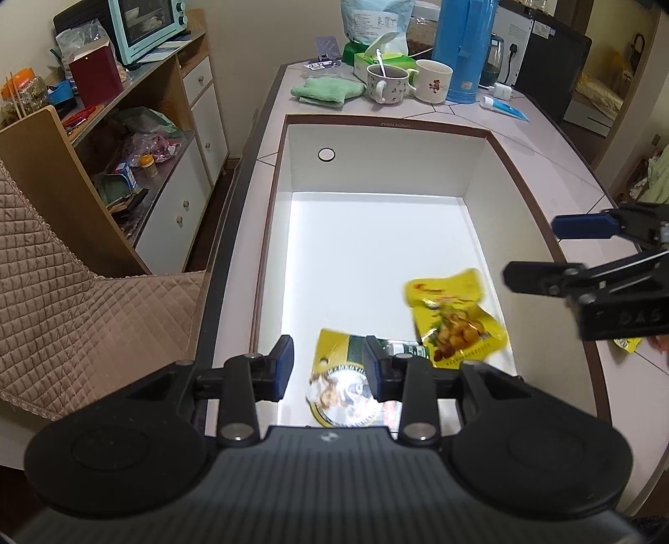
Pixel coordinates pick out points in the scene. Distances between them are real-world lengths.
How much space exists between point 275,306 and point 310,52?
1.227 m

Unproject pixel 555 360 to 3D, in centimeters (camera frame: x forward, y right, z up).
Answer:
(20.8, 19.5, -8.1)

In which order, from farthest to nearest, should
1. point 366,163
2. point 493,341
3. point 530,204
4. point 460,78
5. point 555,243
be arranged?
point 460,78 > point 366,163 > point 493,341 > point 530,204 > point 555,243

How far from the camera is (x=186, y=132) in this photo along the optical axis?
3.351ft

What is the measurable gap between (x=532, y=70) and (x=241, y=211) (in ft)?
3.639

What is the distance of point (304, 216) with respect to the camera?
0.379m

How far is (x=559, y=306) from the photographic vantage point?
210 millimetres

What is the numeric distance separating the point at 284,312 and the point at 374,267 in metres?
0.110

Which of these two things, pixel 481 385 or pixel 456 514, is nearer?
pixel 456 514

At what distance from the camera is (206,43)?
0.988m

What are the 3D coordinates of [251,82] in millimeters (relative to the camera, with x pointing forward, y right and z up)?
(1175, -344, 816)

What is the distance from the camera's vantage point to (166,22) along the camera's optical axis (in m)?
0.759

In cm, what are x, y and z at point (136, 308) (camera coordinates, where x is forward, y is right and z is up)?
(64.9, -46.7, -10.0)

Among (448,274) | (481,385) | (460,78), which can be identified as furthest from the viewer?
(460,78)

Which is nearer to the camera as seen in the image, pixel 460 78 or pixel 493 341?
pixel 493 341

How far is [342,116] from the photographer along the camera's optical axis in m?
0.314

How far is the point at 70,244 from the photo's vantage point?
0.633m

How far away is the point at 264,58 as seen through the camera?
3.564 ft

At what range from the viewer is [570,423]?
1.95 inches

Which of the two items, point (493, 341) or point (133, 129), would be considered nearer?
point (493, 341)

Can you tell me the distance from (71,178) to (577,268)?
0.805 metres

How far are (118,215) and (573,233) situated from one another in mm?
923

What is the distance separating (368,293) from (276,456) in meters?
0.274
